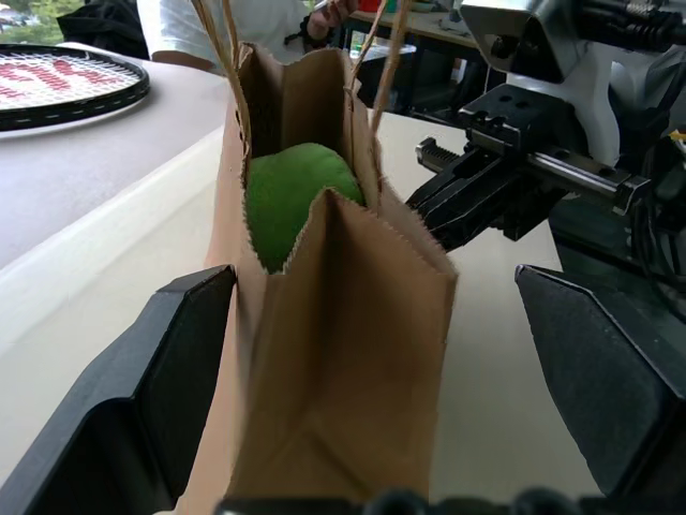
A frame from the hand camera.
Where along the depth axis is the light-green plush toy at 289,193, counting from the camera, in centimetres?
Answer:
Roughly 11.2 centimetres.
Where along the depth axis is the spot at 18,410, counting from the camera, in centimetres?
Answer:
Roughly 18.3 centimetres.
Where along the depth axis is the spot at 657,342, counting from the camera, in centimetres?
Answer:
Roughly 6.5 centimetres.
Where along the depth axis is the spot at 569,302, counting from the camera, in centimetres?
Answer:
Roughly 8.1 centimetres.
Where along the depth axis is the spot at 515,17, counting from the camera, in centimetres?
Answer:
Roughly 16.5 centimetres.
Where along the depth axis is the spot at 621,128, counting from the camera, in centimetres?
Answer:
Roughly 21.8 centimetres.
